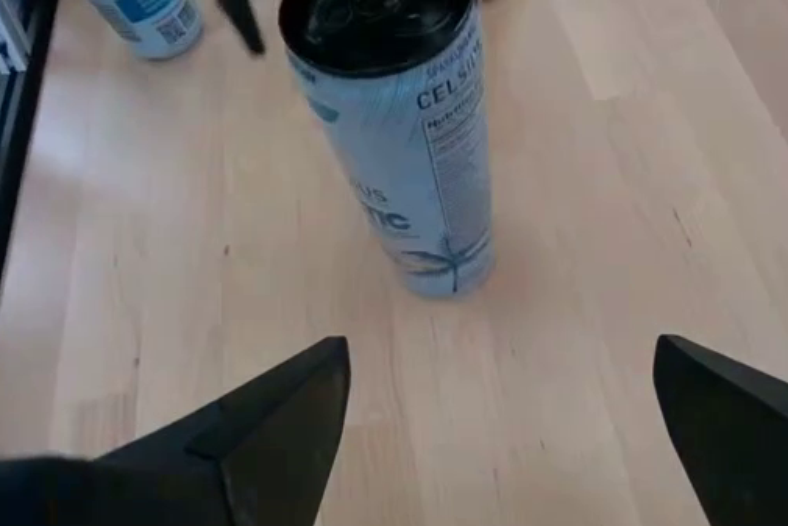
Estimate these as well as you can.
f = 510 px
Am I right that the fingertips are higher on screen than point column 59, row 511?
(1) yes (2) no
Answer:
1
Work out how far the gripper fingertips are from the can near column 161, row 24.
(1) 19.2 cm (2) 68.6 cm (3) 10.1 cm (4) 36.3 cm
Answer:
4
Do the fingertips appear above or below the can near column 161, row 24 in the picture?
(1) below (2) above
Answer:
1
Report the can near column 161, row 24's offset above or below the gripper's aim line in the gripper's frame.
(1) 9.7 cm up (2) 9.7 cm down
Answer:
1
